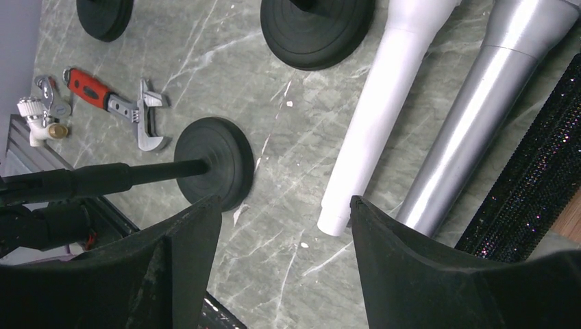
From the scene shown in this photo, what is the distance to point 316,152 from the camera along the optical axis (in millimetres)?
287

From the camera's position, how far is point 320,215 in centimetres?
26.3

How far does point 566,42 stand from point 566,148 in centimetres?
7.7

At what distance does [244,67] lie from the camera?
12.47 inches

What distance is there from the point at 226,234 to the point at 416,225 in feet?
0.711

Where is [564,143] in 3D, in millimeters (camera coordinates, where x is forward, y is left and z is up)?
(173, -159, 12)

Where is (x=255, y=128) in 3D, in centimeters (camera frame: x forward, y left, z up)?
(31.8, 4.3, 3.7)

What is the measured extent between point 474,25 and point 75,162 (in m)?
0.578

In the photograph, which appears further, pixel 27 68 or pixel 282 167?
pixel 27 68

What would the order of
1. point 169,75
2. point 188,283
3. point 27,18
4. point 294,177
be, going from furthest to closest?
point 27,18 > point 169,75 > point 294,177 > point 188,283

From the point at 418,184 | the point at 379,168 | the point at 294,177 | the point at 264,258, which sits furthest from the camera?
the point at 264,258

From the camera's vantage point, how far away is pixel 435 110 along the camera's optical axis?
0.774 feet

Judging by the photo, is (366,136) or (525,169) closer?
(525,169)

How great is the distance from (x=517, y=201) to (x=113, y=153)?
485 millimetres

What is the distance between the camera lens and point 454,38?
225 millimetres

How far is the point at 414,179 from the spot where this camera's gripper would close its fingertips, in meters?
0.128

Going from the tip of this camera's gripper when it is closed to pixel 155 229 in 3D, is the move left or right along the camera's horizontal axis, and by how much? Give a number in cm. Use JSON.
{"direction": "left", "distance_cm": 4.0}

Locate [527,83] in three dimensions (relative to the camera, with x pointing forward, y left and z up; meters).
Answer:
(0.207, -0.163, 0.056)

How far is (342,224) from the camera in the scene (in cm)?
25.6

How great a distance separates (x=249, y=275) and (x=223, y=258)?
4.0 cm

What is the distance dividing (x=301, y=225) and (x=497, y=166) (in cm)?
17.7

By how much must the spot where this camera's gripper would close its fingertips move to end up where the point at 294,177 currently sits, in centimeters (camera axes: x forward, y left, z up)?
(15.0, -0.5, 0.4)

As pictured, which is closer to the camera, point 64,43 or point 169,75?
point 169,75

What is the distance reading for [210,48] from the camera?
13.26 inches

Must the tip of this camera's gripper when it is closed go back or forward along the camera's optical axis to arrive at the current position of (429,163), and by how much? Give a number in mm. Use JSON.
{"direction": "forward", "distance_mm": 68}

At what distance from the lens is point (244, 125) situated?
32.4 cm

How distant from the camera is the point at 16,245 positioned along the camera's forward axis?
373 mm
